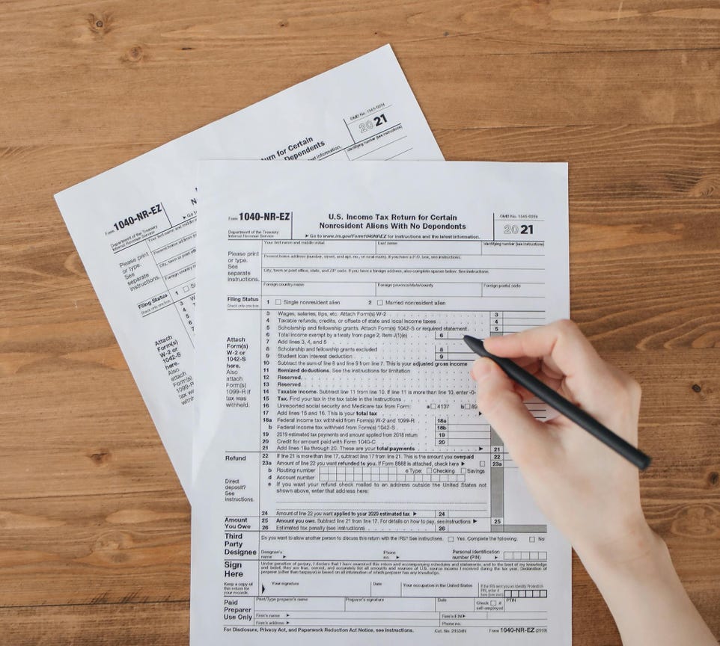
Prompt: What is the depth value of the black pen?
Response: 51.8 cm

Prompt: Work out how far the surface at (700, 321) is from the black pen at (563, 406).
Response: 13.0 cm

Prompt: The surface at (661, 406) — depth?
Response: 57.8 cm

Prompt: Work out how far the surface at (688, 462) is from the camera's viewpoint.
Response: 57.7 cm

Prompt: Can you tell if the surface at (515, 140) is more than 30 cm away from the camera? True or false?
Response: true

